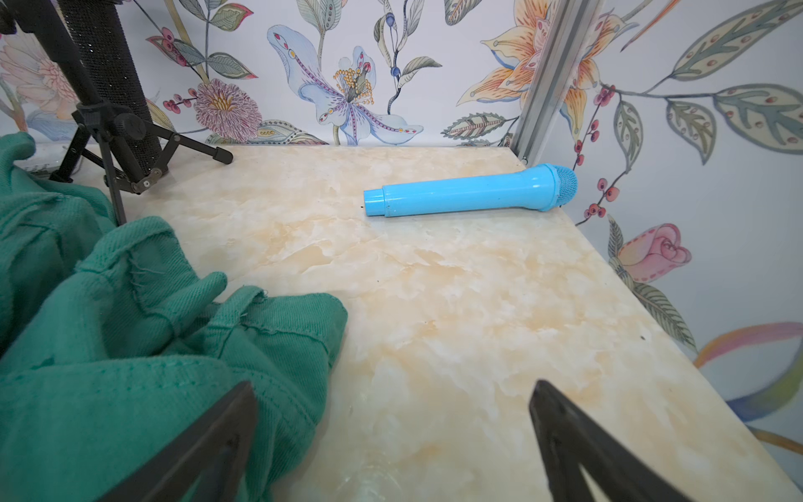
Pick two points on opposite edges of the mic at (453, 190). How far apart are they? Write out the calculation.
True span ≈ 23.0 cm
Endpoints: (363, 194), (577, 186)
Span in pixels = √((577 − 363)² + (194 − 186)²) = 214 px
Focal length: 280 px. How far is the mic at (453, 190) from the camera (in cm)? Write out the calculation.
Depth = focal length × true span ÷ span in pixels = 280 × 23.0 ÷ 214 = 30.1 cm
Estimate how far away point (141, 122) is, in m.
0.257
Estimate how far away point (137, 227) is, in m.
0.156
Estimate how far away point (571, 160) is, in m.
0.398
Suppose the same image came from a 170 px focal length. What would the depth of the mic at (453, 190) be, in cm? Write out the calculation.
Depth = focal length × true span ÷ span in pixels = 170 × 23.0 ÷ 214 = 18.3 cm
